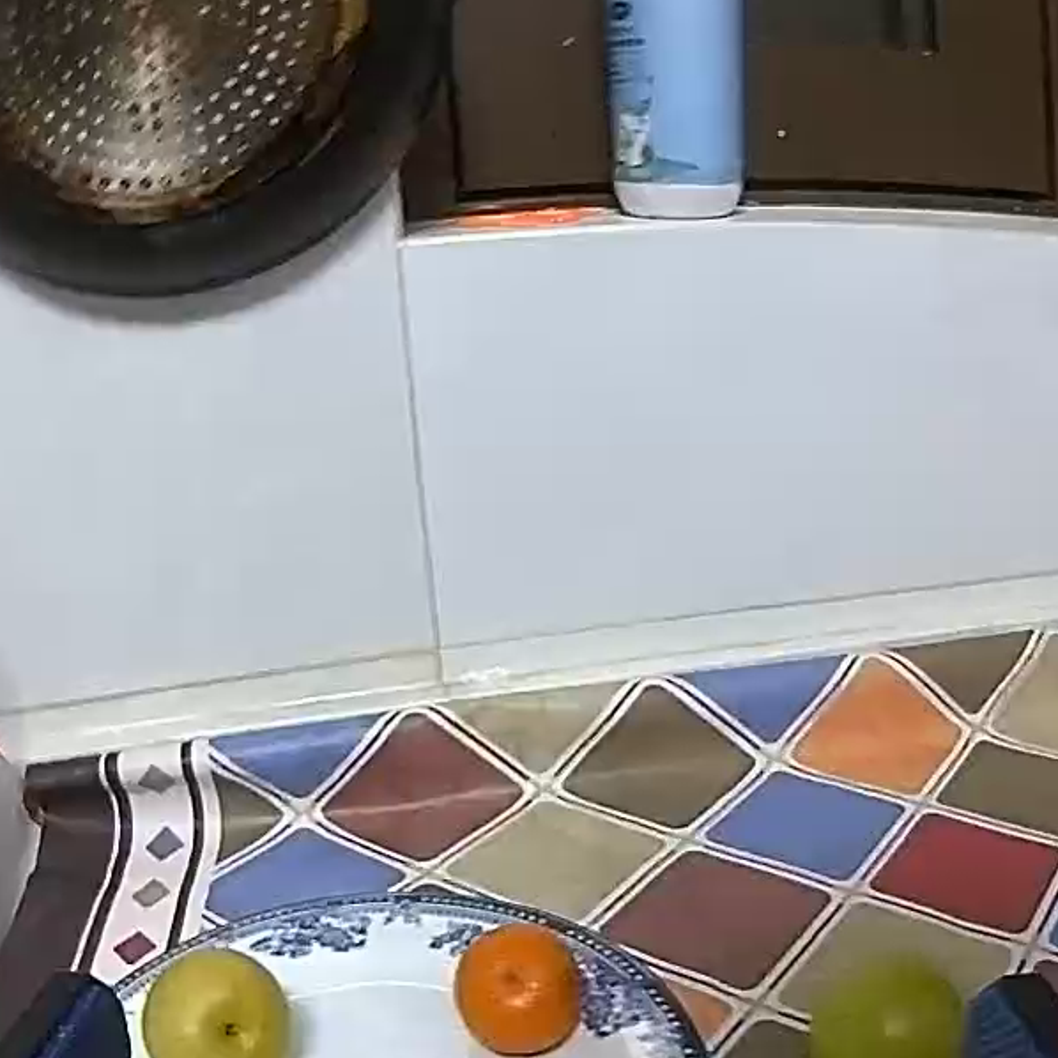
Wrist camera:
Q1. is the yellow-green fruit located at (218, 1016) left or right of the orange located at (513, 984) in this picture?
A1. left

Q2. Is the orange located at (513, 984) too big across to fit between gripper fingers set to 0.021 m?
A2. yes

